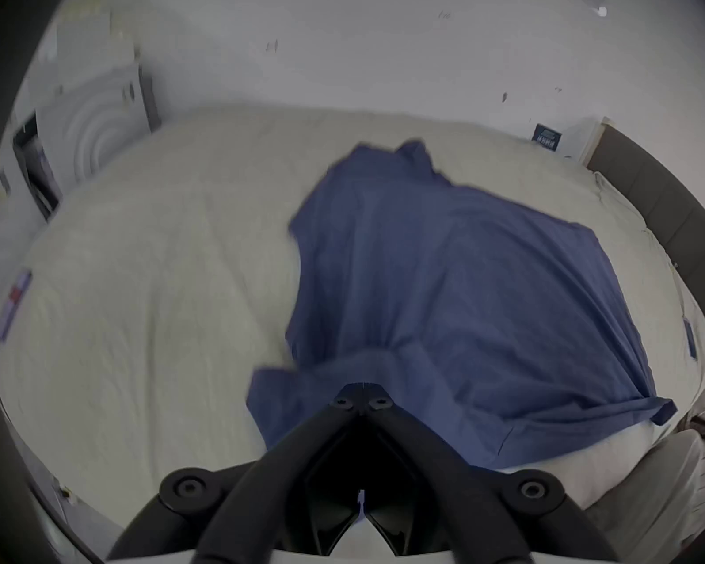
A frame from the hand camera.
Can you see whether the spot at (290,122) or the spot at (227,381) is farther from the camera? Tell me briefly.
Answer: Probably the spot at (290,122).
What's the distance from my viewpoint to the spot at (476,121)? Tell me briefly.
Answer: I'd say 0.862 meters.
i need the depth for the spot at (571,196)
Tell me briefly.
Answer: Looks like 0.527 meters.
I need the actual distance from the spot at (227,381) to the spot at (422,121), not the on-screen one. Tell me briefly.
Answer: I'd say 0.947 meters.
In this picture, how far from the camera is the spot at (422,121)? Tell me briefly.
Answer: 0.762 meters, roughly.
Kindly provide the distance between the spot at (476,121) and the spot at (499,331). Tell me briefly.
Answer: Roughly 1.046 meters.
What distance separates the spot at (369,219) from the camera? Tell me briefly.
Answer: Estimated at 0.343 meters.
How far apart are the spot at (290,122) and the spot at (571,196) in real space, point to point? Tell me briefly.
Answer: Somewhere around 0.870 meters.
